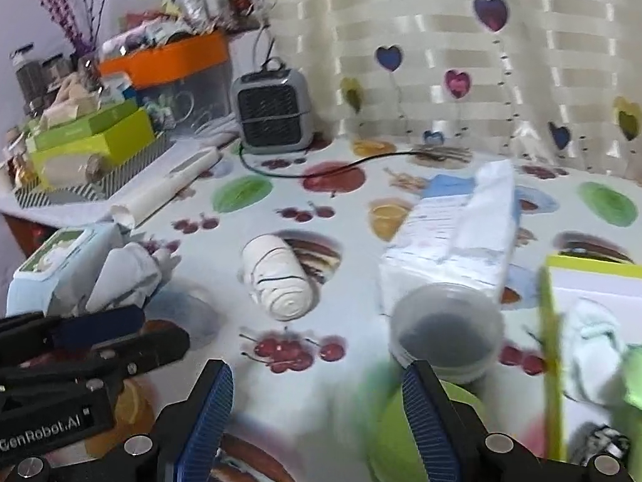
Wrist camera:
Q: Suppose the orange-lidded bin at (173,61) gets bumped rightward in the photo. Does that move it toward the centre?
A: Yes
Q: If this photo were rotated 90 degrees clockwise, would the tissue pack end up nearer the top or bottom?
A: Bottom
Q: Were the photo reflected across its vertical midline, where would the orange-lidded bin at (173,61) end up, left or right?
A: Right
